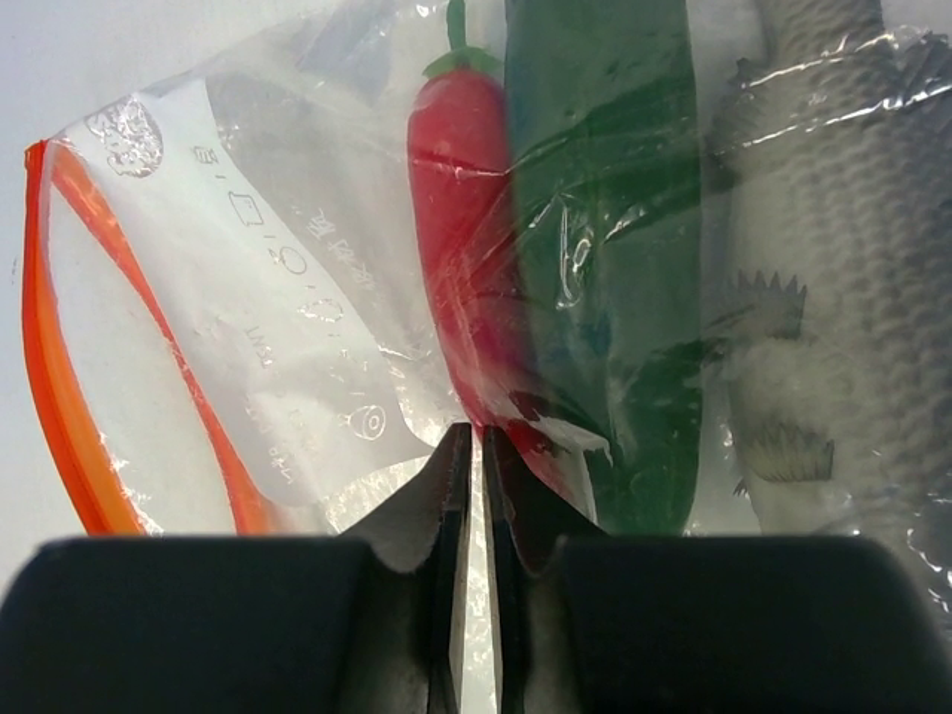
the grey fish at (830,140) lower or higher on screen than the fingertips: higher
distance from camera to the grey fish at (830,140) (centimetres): 12.9
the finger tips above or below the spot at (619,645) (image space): above
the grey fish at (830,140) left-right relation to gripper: right
